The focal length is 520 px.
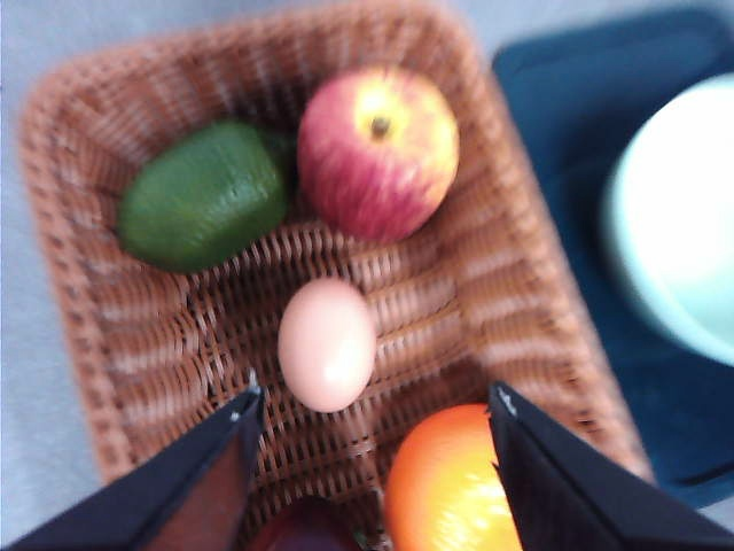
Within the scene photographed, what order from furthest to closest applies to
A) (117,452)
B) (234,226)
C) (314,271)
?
1. (314,271)
2. (234,226)
3. (117,452)

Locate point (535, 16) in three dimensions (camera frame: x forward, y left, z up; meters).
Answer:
(0.314, -0.092, 0.154)

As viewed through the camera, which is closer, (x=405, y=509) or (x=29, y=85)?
(x=405, y=509)

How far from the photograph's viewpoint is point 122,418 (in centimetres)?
20.0

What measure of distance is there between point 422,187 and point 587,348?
3.84 inches

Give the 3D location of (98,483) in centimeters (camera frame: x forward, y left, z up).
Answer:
(25.2, 13.7, -10.1)

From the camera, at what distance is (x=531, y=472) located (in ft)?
0.325

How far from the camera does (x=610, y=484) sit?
8.3 centimetres

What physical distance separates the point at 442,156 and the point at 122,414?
0.162m

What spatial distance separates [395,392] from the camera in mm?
264

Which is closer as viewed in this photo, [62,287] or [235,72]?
[62,287]

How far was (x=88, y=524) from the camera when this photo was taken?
7.3 cm

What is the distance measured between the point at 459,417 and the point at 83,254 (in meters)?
0.167

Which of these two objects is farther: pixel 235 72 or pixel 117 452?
pixel 235 72

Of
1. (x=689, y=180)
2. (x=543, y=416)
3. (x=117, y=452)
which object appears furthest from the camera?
(x=689, y=180)

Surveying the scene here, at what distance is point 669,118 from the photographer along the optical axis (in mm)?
250

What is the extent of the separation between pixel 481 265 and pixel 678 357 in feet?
0.429

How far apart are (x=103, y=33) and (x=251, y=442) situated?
10.59 inches

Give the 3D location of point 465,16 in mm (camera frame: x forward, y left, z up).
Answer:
(307, -49, 151)

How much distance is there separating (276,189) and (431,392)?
0.413 ft

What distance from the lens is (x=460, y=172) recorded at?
0.824ft

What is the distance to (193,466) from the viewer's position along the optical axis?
8.9 cm

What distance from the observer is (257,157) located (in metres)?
0.223
